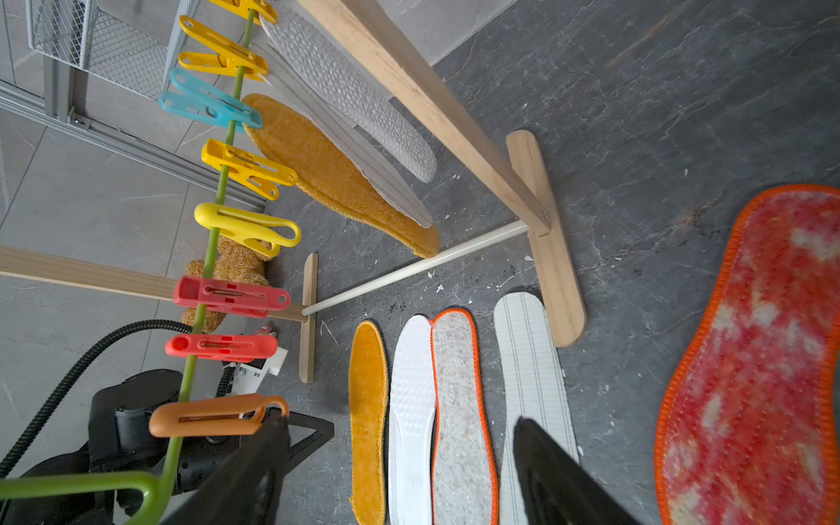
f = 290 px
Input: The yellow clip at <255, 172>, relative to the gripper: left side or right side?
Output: left
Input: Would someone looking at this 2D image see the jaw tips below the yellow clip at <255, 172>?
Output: yep
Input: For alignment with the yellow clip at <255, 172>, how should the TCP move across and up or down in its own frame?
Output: left by 0.101m, then up by 0.051m
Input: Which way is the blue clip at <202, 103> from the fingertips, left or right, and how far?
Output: left by 0.126m
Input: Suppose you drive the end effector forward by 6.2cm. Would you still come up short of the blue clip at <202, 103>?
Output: yep
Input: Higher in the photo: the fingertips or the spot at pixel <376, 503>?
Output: the fingertips
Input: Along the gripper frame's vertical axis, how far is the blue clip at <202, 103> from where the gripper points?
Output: up by 0.089m
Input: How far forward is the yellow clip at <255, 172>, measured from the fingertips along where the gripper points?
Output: approximately 0.136m
